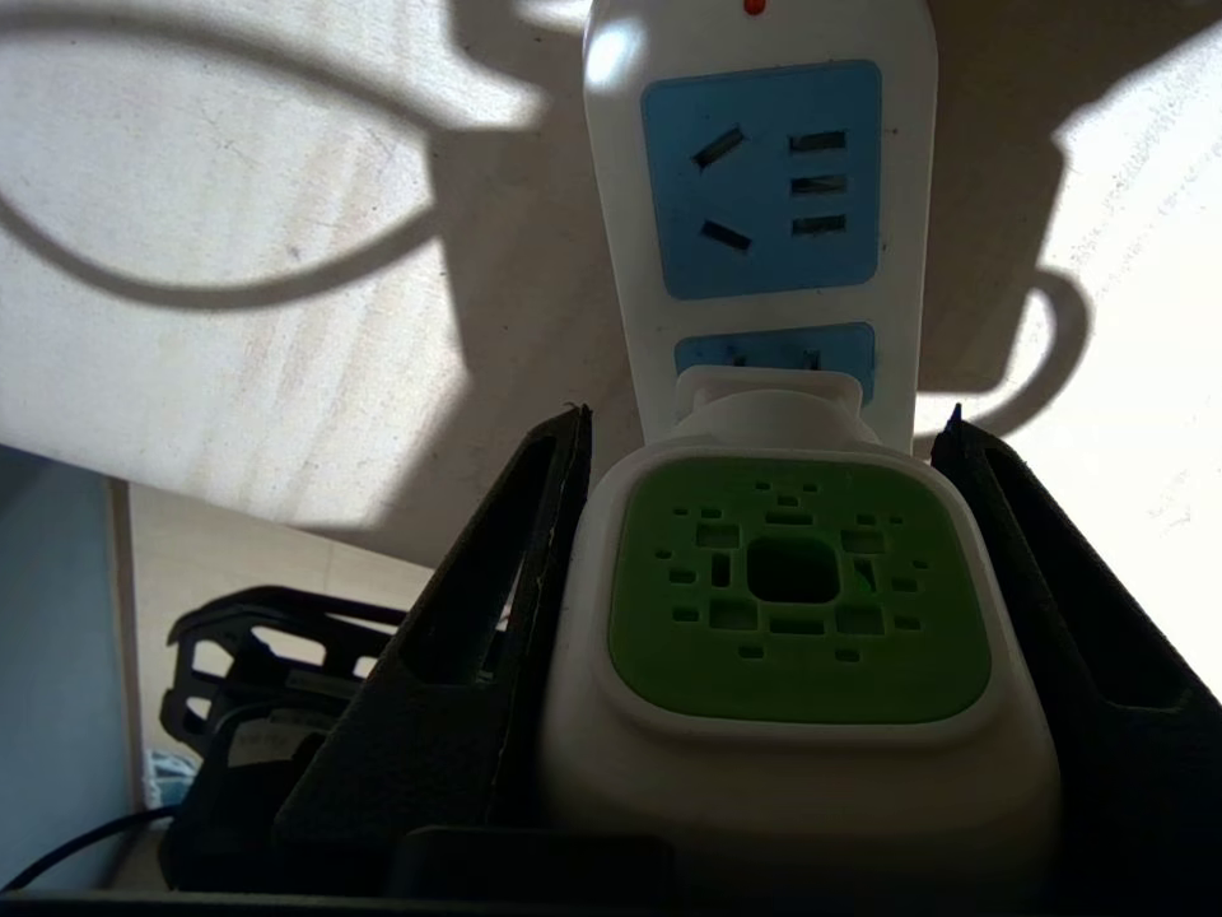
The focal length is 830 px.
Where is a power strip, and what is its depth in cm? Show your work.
Pixel: (756, 97)
Edge pixels: (606, 225), (927, 225)
Span in the image = 927 − 606 = 321 px
Actual span ≈ 4.9 cm
Distance = focal length × actual span ÷ span in the image = 830 × 4.9 ÷ 321 = 12.7 cm
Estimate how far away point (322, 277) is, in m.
0.166
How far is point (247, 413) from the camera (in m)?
0.188
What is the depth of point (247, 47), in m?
0.139
